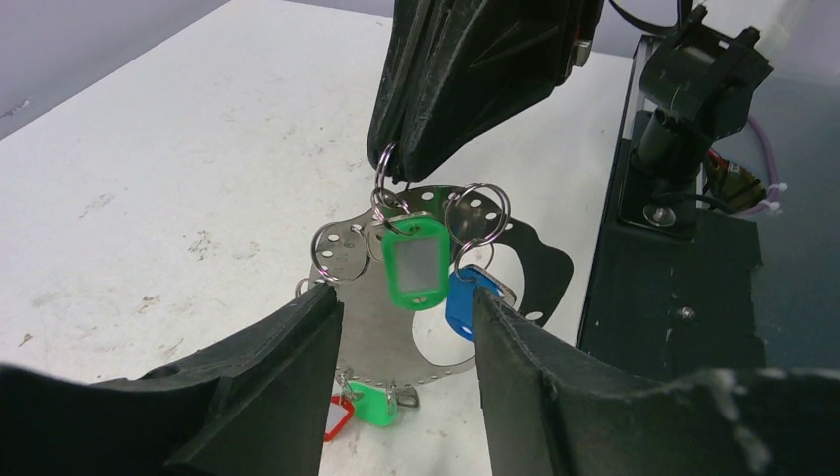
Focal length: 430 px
- If the two objects were actually the same size, which would look bigger in the image, the red tag at pixel <342, 411> or the green key tag at pixel <415, 252>?
= the green key tag
- Which would a tape measure from the camera show a smaller reading for, the red tag at pixel <342, 411> or the blue tag at pixel <462, 287>?
= the blue tag
